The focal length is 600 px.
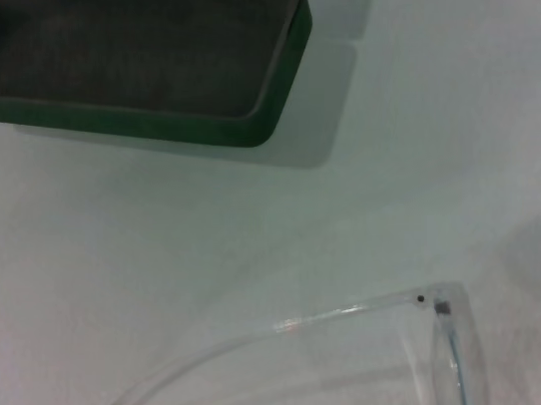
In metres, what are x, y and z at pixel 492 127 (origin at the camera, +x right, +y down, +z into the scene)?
(0.096, -0.033, 0.262)

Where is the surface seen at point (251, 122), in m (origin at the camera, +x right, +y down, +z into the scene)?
(-0.008, -0.035, 0.263)

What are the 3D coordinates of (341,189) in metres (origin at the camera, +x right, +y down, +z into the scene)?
(0.031, -0.006, 0.261)

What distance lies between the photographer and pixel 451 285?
23.7 cm

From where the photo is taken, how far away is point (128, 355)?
0.805ft

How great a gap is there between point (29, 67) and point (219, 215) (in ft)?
0.441

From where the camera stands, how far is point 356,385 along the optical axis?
0.744 ft

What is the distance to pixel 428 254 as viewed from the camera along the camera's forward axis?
24.3 centimetres

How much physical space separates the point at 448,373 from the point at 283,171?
108mm

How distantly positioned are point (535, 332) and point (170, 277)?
0.145 metres

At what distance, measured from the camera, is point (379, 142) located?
268 mm

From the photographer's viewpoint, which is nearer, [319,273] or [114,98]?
[319,273]

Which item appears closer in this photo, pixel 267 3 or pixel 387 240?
pixel 387 240

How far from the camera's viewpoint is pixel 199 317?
9.73 inches

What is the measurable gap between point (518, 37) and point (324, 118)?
9.7 centimetres

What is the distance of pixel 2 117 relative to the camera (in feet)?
0.961

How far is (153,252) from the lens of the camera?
10.34 inches

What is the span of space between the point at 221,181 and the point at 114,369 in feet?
0.297

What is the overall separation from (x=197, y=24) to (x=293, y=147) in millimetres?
87

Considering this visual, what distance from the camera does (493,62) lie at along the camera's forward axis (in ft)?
0.903
